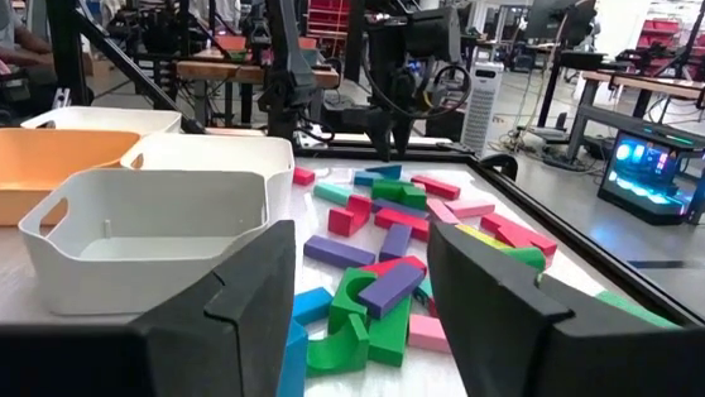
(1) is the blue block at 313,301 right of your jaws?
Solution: nope
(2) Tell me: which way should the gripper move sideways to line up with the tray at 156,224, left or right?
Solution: left
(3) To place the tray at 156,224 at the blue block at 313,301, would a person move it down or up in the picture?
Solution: down
